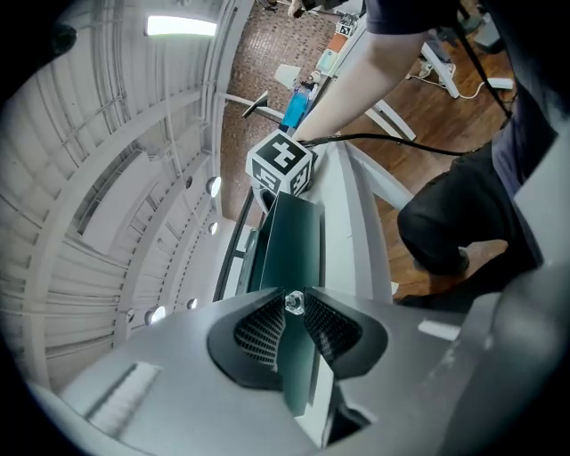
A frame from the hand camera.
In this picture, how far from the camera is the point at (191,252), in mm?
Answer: The estimated depth of the point at (191,252) from the camera is 3397 millimetres.
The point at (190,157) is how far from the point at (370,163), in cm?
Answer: The point at (190,157) lies at a distance from the point at (370,163) of about 366.7 centimetres.
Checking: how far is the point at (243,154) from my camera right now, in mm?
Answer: From the lens, the point at (243,154) is about 3128 millimetres away.
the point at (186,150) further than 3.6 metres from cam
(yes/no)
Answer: no
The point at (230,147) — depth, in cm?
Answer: The camera is separated from the point at (230,147) by 301.2 centimetres.
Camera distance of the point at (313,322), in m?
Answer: In camera coordinates, the point at (313,322) has a depth of 0.096 metres.
